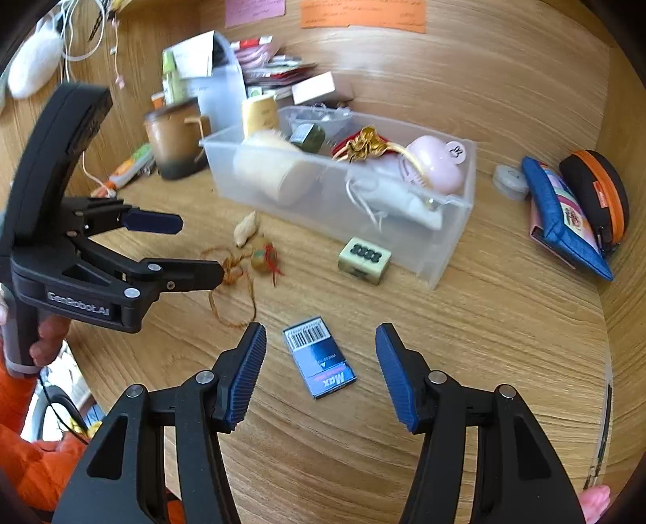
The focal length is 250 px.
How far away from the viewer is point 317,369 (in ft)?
0.428

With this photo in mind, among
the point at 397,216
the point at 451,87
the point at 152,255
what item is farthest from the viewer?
the point at 451,87

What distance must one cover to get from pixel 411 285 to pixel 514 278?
0.365 ft

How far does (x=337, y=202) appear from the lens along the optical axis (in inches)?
7.07

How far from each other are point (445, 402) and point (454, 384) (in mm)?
11

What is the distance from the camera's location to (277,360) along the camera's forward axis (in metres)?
0.142

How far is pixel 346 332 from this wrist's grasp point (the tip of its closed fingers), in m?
0.031

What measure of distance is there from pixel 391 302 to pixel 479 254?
111 mm

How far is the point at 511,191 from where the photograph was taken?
26.6 cm

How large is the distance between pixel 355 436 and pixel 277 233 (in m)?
0.174

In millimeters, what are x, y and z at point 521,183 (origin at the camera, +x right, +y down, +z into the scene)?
(291, -121, 254)

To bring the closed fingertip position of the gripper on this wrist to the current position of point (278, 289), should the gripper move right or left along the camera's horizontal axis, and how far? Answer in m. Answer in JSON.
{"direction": "left", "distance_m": 0.030}

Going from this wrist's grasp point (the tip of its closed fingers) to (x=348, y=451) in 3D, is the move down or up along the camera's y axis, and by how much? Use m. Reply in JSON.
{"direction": "down", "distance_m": 0.060}

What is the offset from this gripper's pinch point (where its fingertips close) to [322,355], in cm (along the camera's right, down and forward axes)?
(0.1, 1.4, 0.7)

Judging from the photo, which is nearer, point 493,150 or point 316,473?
point 316,473

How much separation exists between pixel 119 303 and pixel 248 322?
0.089 meters

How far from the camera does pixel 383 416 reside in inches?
4.60

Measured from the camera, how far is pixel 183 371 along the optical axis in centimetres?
13.3

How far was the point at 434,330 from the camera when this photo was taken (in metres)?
0.152

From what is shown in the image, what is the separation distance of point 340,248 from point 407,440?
153 millimetres

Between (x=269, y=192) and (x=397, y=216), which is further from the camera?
(x=269, y=192)

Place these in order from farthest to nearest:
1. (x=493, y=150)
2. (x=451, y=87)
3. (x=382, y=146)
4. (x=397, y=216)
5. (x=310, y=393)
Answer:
(x=493, y=150), (x=451, y=87), (x=382, y=146), (x=397, y=216), (x=310, y=393)

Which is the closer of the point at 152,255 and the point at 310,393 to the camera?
the point at 310,393

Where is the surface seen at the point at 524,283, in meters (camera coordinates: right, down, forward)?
(0.192, 0.015, 0.174)

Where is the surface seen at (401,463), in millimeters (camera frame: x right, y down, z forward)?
(44, 104, 97)

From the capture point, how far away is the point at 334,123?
286mm

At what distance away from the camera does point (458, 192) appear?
0.187m
